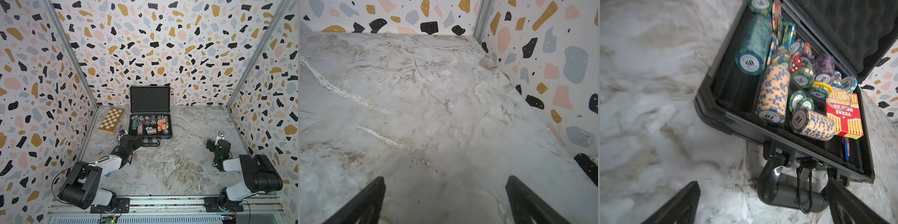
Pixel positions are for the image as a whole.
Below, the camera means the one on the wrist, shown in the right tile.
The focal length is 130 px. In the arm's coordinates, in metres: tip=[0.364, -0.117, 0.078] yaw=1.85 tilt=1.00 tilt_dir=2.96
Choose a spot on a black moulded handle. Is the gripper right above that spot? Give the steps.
Black moulded handle: at (780, 194)
Going straight down, the gripper lands at: (731, 181)
Error right in the image: about 0.050 m
Error up in the image: about -0.014 m
Image right, in the arm's axes = (cos(yaw), sin(yaw)) = (cos(1.85), sin(1.85)) = (-0.276, 0.961)
Image up, in the arm's axes = (-sin(yaw), cos(yaw)) = (-0.961, -0.276)
Move = error right * image right + error up * image up = 0.050 * (-0.276, 0.961) + (-0.014) * (-0.961, -0.276) = (0.000, 0.052) m
Goal = tip + move = (0.364, -0.117) + (0.000, 0.052) = (0.364, -0.065) m
Distance to move = sqrt(0.000^2 + 0.052^2) = 0.052 m
Lined up (within 0.02 m)? 0.052 >= 0.02, so no
